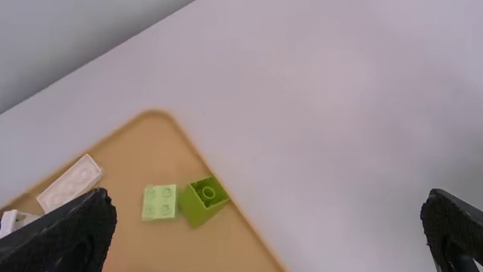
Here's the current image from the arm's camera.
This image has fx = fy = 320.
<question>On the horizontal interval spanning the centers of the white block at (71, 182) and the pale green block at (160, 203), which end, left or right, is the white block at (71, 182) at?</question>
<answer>left</answer>
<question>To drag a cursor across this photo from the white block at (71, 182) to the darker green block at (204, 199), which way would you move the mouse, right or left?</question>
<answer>right</answer>
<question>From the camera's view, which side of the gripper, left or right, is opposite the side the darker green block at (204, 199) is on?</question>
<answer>right</answer>
